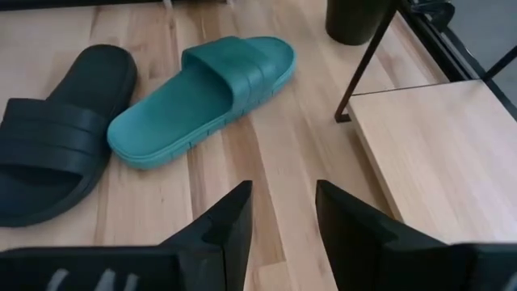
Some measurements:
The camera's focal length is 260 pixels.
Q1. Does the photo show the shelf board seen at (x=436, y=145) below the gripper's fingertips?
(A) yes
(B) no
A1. B

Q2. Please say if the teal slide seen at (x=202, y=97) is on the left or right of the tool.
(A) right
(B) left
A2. B

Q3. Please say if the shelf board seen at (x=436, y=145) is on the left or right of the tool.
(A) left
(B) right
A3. B

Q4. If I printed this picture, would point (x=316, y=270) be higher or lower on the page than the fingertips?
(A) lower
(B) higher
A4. A

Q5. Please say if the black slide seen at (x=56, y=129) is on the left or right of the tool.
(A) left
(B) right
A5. A

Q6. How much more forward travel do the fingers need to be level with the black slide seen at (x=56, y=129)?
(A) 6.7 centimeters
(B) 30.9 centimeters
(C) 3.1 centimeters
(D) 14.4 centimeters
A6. D

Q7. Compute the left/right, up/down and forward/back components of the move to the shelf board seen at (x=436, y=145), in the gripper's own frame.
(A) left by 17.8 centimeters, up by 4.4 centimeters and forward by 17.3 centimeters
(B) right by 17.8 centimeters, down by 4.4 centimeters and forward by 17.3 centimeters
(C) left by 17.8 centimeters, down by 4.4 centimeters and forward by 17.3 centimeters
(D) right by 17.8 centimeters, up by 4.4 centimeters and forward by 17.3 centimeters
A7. B

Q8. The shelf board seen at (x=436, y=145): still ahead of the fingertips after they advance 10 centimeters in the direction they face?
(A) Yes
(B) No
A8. A

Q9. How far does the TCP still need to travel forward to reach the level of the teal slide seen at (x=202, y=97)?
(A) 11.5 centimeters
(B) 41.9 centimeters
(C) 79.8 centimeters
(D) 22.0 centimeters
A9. D

